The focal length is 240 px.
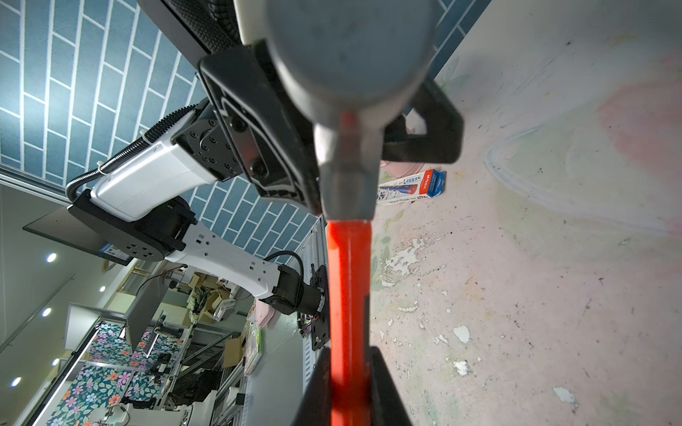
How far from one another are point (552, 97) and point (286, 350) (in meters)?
0.735

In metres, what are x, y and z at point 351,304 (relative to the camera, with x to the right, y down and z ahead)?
(0.002, 0.022, 0.068)

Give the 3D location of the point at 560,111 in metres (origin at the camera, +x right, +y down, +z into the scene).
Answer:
(0.270, -0.129, 0.300)

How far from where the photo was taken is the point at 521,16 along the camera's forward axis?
415 mm

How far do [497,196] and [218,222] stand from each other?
791mm

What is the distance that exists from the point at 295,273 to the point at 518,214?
0.427 meters

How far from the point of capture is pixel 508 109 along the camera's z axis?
0.364 m

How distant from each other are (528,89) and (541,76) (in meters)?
0.019

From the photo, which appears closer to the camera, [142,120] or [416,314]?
[416,314]

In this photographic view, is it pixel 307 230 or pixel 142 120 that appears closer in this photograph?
pixel 142 120

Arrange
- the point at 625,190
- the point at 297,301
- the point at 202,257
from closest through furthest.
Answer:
1. the point at 625,190
2. the point at 202,257
3. the point at 297,301

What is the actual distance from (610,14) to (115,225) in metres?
0.667

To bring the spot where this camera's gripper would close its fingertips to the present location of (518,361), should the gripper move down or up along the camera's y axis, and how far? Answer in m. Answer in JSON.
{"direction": "down", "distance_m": 0.081}

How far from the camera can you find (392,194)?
510mm

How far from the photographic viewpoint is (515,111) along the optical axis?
354 millimetres

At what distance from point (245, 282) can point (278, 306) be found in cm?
10.0

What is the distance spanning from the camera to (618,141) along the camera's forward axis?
242mm

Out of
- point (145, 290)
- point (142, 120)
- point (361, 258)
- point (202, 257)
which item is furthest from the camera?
point (145, 290)

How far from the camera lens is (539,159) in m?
0.299

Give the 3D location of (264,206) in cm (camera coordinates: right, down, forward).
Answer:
(-26.2, -4.5, 78.0)

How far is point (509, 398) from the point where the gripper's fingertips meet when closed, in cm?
24.3

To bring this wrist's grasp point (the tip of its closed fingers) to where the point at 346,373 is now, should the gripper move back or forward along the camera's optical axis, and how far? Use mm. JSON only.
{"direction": "back", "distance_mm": 22}

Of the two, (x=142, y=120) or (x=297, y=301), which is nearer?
(x=297, y=301)

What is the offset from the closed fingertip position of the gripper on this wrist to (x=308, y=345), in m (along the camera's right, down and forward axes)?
(-0.086, 0.226, 0.475)

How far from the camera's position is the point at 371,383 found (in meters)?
0.076

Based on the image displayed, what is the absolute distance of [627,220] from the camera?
21.6 cm

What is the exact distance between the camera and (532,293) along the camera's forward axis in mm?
253
